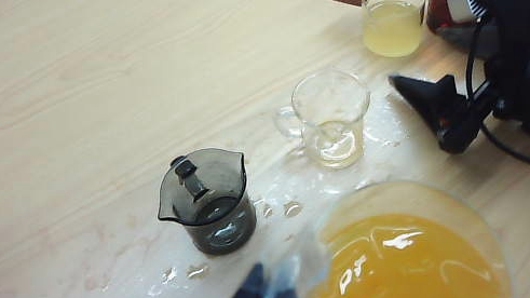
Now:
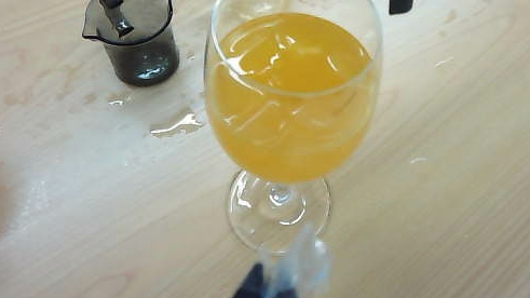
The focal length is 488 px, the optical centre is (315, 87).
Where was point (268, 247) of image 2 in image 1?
out of view
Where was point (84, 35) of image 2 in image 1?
[160, 217]
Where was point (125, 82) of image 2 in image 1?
[203, 252]
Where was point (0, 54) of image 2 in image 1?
[80, 232]
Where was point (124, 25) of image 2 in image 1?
[200, 188]
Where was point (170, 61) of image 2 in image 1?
[246, 222]
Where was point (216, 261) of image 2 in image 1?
out of view
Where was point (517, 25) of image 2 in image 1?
out of view
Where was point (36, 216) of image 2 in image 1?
out of view
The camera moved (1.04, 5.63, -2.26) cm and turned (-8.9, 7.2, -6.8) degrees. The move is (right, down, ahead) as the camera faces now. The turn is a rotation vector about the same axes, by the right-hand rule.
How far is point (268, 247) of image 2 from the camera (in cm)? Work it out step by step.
Match in image 1: out of view, so can't triangulate
Depth by eye ≈ 33.3 cm
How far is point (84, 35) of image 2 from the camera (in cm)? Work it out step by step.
Match in image 1: (160, 217)
Lens distortion: small
Corrected for the turn = (160, 217) rotated by (8.9, -7.2, 6.8) degrees = (84, 120)
Disparity in y = 120 − 35 = 85 px
Pixels from centre = 120 − 87 = 33 px
Depth = (focal length × move down − pixels from centre × move ahead) ÷ disparity = (488 × 5.63 − 33 × (-2.26)) ÷ 85 = (2747.44 − (-74.58)) ÷ 85 = 2822.02 ÷ 85 = 33.2 cm
